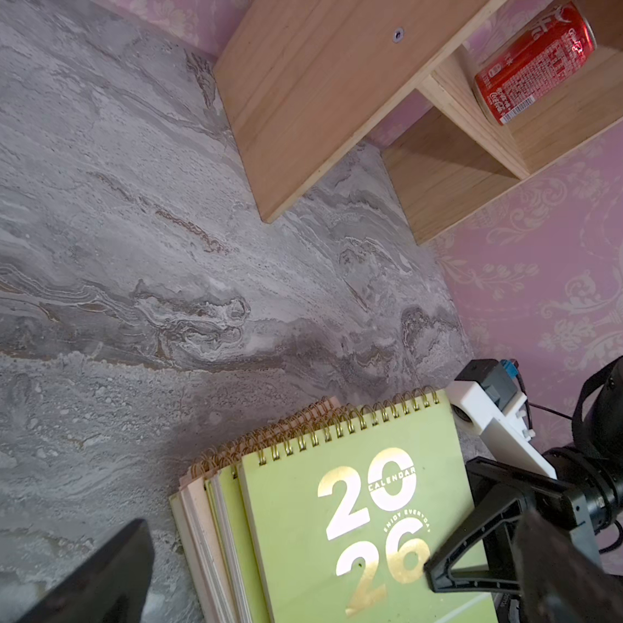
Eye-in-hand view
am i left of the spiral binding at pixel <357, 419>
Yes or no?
Yes
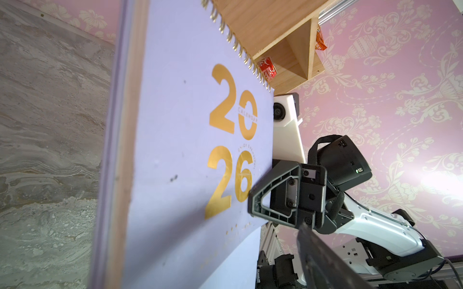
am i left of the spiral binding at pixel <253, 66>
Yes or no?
Yes
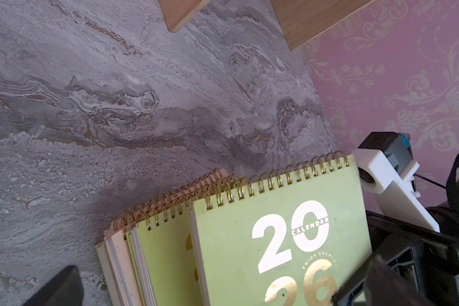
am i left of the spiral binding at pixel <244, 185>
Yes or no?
Yes
